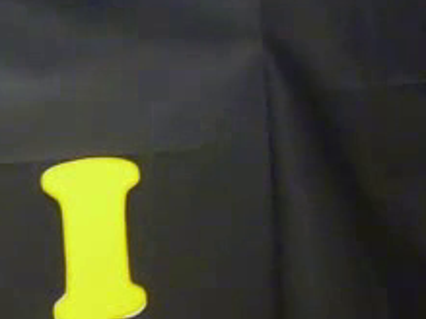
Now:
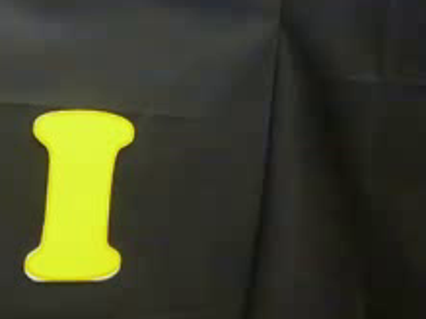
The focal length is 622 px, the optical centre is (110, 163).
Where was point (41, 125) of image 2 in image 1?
[49, 179]
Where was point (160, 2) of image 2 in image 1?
[145, 42]
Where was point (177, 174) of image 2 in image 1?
[188, 205]
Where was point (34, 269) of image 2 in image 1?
[63, 316]
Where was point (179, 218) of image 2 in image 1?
[197, 248]
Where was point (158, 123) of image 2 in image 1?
[162, 160]
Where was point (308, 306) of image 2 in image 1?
[336, 314]
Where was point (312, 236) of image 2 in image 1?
[328, 246]
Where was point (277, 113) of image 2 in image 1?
[275, 132]
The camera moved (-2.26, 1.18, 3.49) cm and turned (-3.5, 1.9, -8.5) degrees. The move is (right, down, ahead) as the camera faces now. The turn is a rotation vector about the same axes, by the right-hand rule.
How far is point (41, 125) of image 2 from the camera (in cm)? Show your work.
Match in image 1: (49, 179)
Lens distortion: too large to triangulate
Depth ~ 98.0 cm
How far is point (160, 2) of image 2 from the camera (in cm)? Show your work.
Match in image 1: (145, 42)
Lens distortion: too large to triangulate
Depth ~ 104.6 cm
